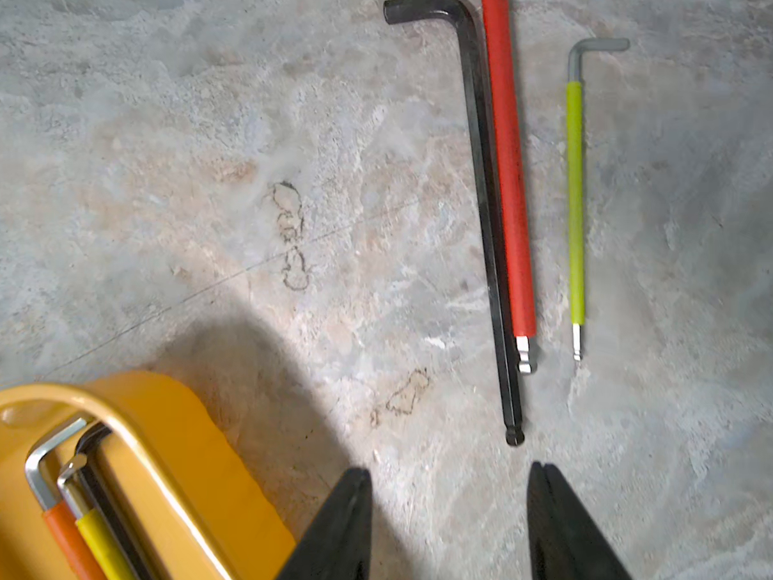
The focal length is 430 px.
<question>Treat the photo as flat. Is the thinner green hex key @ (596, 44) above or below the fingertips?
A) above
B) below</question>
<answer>A</answer>
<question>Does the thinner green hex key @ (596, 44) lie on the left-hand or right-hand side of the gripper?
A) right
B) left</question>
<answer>A</answer>
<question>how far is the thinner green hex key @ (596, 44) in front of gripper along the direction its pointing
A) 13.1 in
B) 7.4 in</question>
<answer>B</answer>
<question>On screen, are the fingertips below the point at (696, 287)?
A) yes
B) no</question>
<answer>A</answer>
